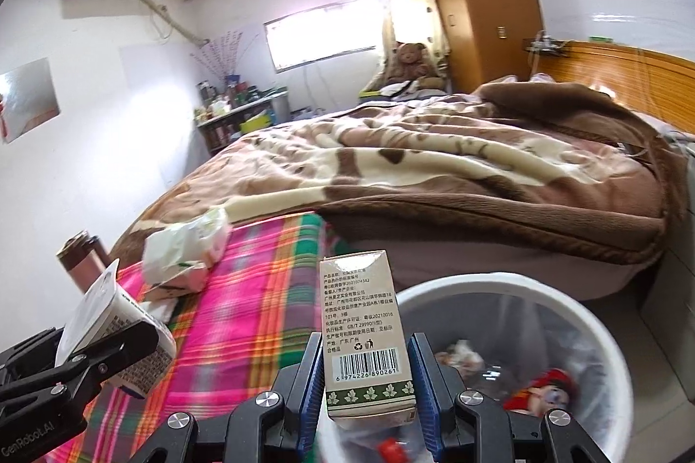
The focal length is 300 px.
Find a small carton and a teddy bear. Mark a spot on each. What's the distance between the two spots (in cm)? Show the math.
Small carton: at (364, 335), depth ≈ 10.6 cm
Teddy bear: at (412, 62), depth ≈ 200.3 cm
Offset in the image plane ≈ 174.3 cm
Depth offset = 200.3 − 10.6 = 189.7 cm
Total distance = √(offset in the image plane² + depth offset²) = √(174.3² + 189.7²) = 257.6 cm
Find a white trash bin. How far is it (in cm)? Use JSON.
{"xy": [610, 349], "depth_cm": 17.3}
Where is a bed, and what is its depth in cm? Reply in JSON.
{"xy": [444, 179], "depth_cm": 58.1}
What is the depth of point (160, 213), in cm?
73.9
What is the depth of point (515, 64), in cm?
140.4
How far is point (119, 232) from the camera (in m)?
1.26
